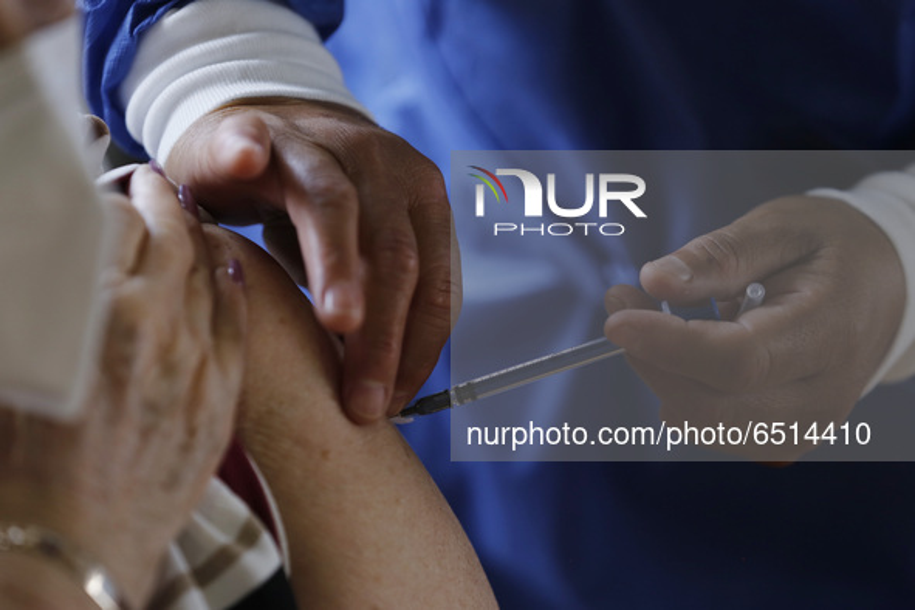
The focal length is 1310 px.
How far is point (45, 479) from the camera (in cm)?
27.2
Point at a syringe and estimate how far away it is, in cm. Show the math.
Pixel: (551, 364)
Opposite edges: (400, 417), (765, 293)
Span in the image = √((765 − 400)² + (417 − 293)²) = 385 px
Real span ≈ 11.5 cm
Distance = focal length × real span ÷ span in the image = 1310 × 11.5 ÷ 385 = 39.1 cm
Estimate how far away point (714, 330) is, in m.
0.375
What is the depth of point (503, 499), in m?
0.460
